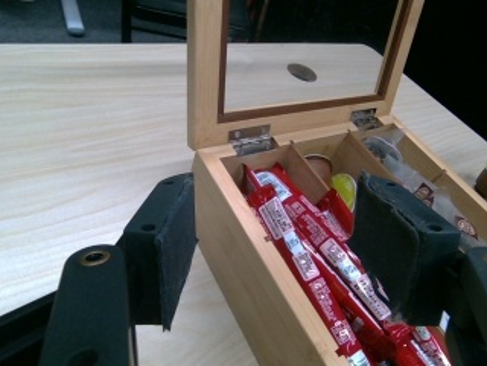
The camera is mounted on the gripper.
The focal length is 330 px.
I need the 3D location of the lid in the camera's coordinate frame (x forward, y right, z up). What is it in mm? 268, 38, 77
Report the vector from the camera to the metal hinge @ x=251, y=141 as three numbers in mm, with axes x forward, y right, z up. 253, 3, 32
